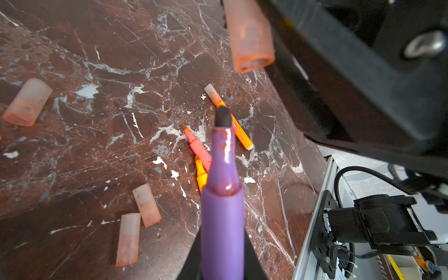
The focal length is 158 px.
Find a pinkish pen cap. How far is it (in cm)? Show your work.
Pixel: (249, 36)
Edge pixels: (229, 37), (271, 29)
Apparent span = √((271 - 229)² + (37 - 29)²) = 43 px
Physical span ≈ 1.5 cm
Depth = focal length × physical span / apparent span = 158 × 1.5 / 43 = 5.5 cm
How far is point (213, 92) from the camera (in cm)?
28.3
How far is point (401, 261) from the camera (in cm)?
50.9
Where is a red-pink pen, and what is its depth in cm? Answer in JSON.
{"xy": [200, 148], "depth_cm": 21.5}
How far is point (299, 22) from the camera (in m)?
0.047
